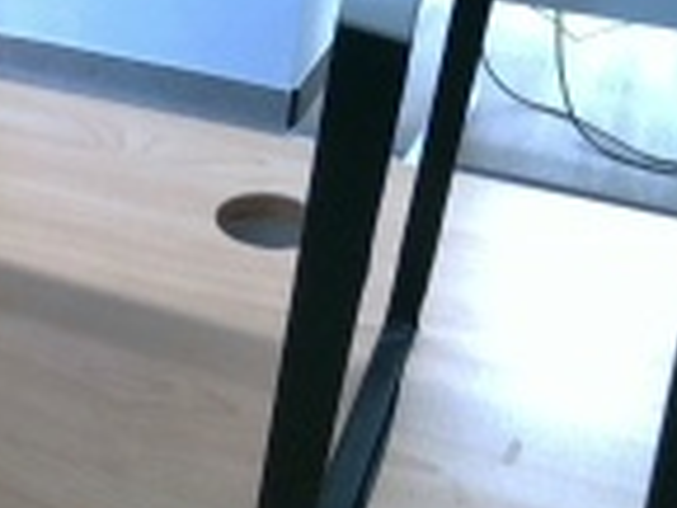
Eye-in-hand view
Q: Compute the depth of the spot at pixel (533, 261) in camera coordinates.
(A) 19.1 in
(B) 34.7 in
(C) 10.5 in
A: (A)
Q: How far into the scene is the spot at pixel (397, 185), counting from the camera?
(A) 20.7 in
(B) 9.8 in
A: (A)
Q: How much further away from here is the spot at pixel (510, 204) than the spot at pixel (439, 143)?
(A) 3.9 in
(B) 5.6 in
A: (B)
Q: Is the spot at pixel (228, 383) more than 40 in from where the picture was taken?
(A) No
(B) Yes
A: (A)
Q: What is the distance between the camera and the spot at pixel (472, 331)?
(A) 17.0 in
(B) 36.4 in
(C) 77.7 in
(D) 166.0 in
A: (A)
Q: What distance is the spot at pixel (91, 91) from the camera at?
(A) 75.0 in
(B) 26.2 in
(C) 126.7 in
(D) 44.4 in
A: (A)
